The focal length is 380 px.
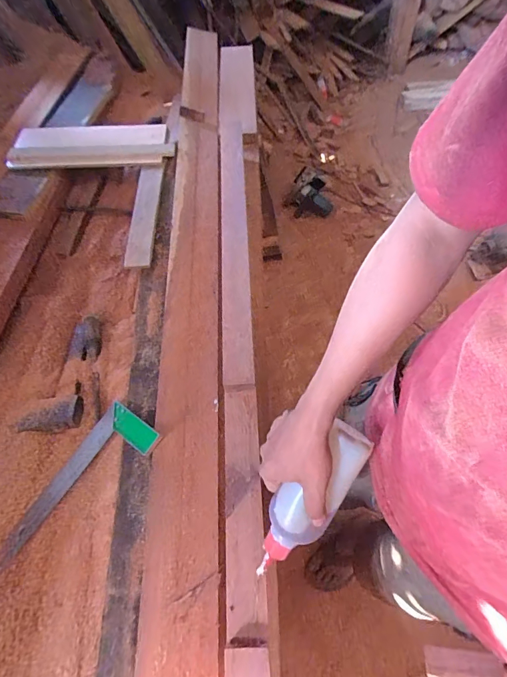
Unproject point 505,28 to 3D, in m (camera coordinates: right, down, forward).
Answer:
(0.153, -0.188, 0.229)

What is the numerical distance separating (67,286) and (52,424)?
332mm

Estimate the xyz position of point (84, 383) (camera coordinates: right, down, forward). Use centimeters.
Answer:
(-31.1, 8.3, 69.2)

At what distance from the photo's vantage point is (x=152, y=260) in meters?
0.792

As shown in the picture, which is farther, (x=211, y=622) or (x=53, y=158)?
(x=53, y=158)

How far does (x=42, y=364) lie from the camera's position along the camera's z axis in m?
0.727

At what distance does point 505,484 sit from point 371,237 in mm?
1601

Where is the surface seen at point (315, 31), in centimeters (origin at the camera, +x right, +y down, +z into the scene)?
(36.1, -177.7, 218.1)

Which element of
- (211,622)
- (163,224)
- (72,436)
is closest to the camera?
(211,622)

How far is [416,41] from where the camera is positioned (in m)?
2.206

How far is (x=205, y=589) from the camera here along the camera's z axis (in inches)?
20.35

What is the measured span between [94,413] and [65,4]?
118.1cm

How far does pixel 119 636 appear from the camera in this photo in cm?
49.1

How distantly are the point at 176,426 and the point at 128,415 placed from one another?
0.083 meters

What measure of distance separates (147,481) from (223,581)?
179 mm

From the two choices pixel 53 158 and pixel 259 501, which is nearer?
pixel 259 501

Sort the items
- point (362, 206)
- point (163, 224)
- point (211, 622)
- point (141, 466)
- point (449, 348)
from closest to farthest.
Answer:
point (449, 348)
point (211, 622)
point (141, 466)
point (163, 224)
point (362, 206)

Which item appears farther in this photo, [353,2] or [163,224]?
[353,2]

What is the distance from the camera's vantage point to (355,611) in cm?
103.4

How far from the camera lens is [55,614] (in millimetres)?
522

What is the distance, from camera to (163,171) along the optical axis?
929 mm

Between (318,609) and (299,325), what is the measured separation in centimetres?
92.3

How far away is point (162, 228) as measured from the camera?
829 millimetres
